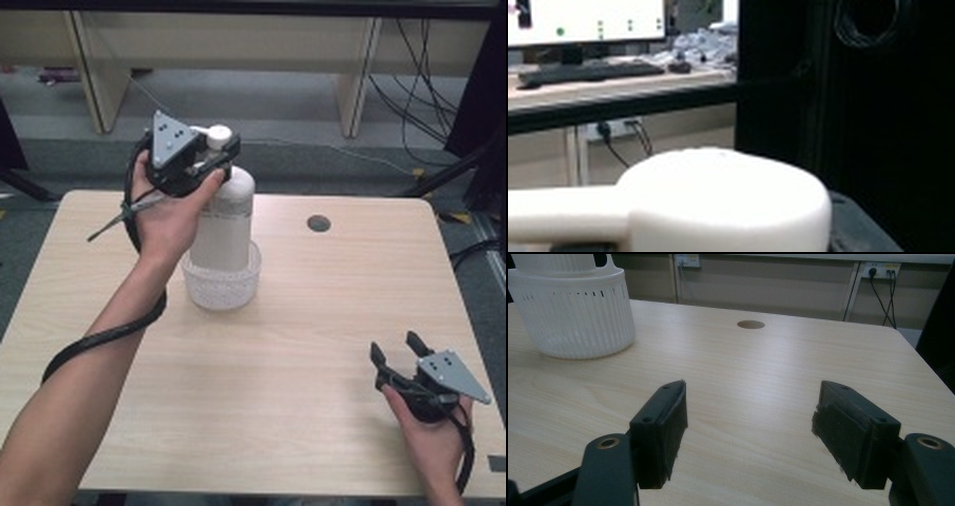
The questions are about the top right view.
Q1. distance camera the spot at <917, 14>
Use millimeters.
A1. Estimated at 1189 mm.

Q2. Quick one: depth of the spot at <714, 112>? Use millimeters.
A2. The depth is 1845 mm.

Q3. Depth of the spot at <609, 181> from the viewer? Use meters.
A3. It's roughly 1.669 m from the lens.

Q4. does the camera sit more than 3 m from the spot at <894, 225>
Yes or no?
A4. no

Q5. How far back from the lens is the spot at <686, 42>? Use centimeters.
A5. Roughly 202.0 cm from the viewpoint.

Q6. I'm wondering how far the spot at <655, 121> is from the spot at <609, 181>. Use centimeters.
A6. Straight line: 23.1 cm.

